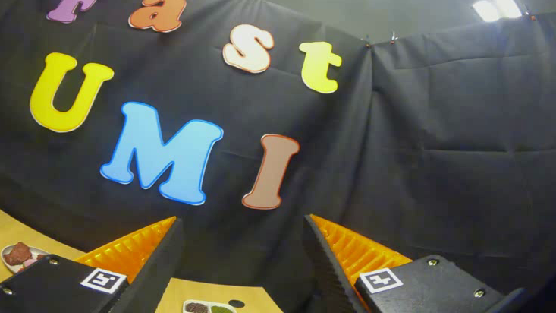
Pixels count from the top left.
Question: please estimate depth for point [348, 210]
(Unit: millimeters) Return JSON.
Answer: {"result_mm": 896}

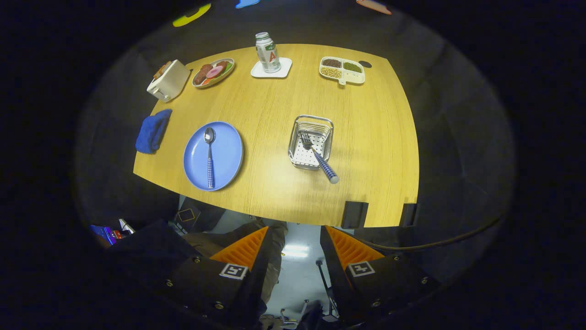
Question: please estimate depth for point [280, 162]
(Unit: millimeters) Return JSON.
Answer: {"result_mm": 360}

